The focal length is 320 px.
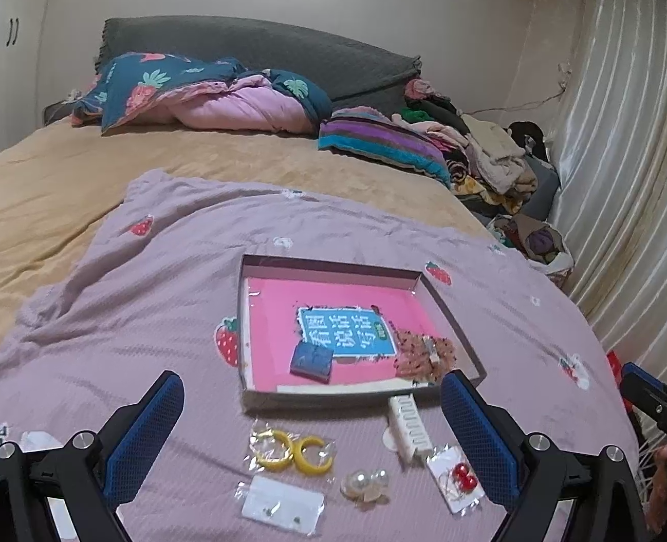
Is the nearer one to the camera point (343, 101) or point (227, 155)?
point (227, 155)

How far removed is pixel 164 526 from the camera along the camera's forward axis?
0.164 m

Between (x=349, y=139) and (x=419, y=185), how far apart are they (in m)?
0.330

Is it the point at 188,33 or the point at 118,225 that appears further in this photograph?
the point at 188,33

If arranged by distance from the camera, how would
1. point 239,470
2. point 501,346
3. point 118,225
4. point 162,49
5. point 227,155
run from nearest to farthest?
point 239,470, point 118,225, point 501,346, point 227,155, point 162,49

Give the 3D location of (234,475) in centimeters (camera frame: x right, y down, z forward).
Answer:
(-8.4, 17.7, 22.3)

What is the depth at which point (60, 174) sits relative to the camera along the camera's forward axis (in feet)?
1.940

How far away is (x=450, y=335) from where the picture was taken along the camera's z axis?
1.459ft

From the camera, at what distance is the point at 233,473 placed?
224mm

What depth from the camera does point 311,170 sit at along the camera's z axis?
3.081 feet

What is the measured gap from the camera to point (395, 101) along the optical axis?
6.276 ft

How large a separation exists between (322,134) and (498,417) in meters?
1.267

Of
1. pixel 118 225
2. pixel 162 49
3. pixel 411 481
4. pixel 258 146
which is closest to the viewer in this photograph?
pixel 411 481

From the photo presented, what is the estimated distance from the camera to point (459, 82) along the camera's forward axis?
6.454 feet

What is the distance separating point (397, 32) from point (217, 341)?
2.342 meters

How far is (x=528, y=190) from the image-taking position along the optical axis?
1708 mm

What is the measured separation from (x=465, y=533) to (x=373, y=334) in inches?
11.14

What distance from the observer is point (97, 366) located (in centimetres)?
25.7

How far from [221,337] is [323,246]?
10.82 inches

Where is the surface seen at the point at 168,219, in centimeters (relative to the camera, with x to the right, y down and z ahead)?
(-28.2, -9.3, 48.9)

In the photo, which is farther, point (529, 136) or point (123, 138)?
point (529, 136)

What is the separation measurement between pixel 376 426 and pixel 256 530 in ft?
0.554

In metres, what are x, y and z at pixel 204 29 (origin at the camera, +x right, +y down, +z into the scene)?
(-0.756, -1.529, 1.426)
